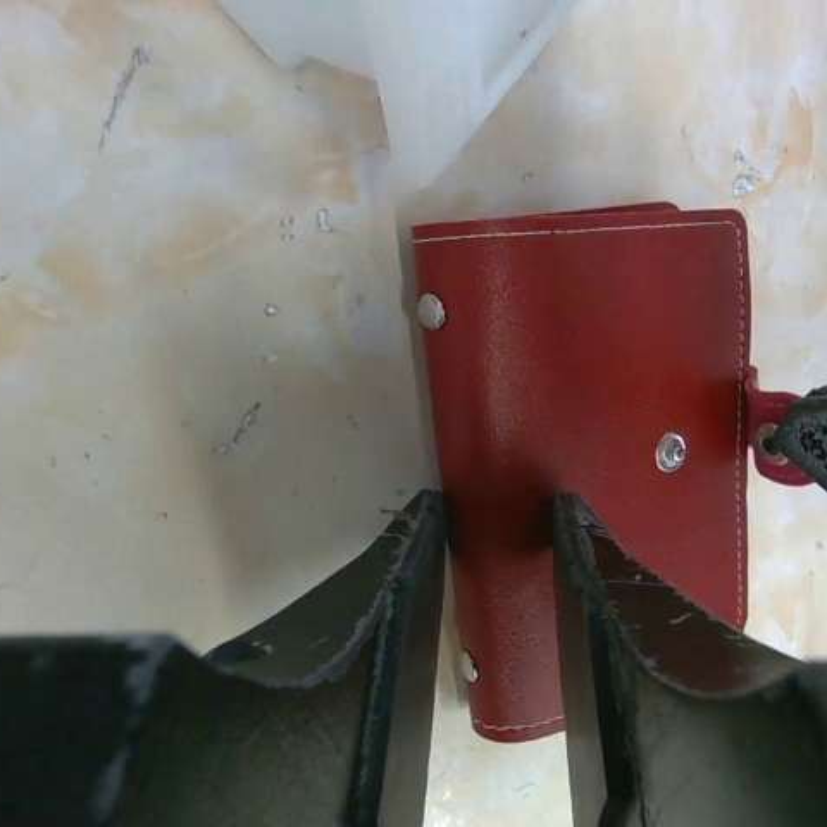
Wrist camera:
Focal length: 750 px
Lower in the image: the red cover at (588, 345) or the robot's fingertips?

The robot's fingertips

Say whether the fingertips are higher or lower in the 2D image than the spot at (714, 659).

Higher

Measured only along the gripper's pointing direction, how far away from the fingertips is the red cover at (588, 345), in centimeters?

~2.3 cm

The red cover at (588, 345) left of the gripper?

No

